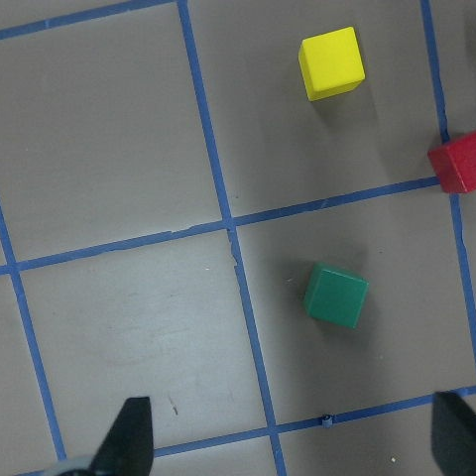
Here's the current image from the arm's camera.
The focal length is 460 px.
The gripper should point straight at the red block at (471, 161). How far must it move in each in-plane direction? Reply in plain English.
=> I'd say 19.7 cm right and 10.3 cm up.
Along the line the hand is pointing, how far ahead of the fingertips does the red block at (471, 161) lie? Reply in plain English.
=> Estimated 29.1 cm.
